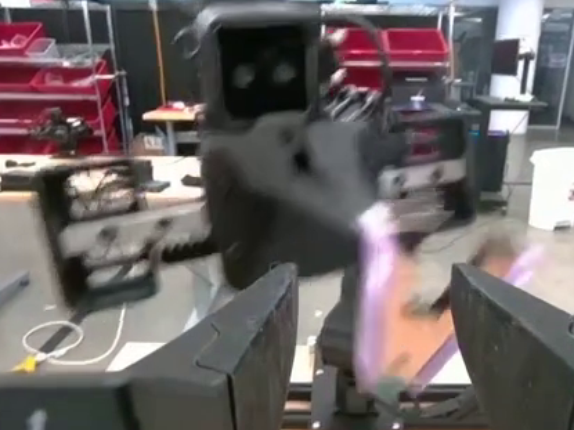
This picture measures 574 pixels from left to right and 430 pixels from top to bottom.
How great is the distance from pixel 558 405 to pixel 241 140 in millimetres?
128

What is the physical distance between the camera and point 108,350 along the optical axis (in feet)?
7.180

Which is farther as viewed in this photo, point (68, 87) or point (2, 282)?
point (68, 87)

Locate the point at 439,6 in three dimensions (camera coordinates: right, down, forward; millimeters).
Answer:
(1534, -2109, 4332)

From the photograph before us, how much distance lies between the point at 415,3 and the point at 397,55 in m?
0.879

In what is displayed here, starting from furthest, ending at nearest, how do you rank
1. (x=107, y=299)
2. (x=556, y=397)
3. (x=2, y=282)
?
(x=2, y=282)
(x=107, y=299)
(x=556, y=397)

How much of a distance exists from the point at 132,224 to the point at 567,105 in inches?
232.89

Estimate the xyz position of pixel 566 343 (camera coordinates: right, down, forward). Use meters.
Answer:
(0.041, 0.019, 0.061)

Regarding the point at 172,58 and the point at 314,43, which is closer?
the point at 314,43

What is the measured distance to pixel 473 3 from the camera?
4615 millimetres

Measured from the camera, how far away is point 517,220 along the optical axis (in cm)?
339.8

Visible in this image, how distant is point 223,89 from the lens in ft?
0.614

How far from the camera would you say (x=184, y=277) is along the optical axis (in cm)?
281.1

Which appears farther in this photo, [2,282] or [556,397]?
[2,282]

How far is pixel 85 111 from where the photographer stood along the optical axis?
14.576ft

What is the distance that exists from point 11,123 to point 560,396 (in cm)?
525.3

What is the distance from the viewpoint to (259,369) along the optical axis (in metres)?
0.073

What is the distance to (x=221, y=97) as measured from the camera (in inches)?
7.36

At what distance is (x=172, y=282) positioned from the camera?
276.4 cm

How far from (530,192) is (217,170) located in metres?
4.463

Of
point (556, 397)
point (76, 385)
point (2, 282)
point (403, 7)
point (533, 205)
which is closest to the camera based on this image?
point (76, 385)

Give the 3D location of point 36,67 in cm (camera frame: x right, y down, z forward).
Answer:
(-233.4, -139.2, 444.3)

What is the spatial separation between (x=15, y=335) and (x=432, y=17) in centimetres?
412.4
